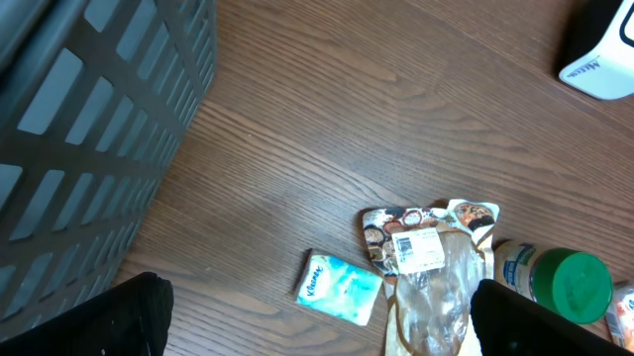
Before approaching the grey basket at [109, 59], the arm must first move 0.08m left and 0.06m up.
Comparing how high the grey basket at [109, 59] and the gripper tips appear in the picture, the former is higher.
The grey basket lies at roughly 0.12m from the camera.
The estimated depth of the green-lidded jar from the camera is 0.29m.
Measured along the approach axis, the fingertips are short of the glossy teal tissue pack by 0.16m.
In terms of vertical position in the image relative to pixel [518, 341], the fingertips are further up.
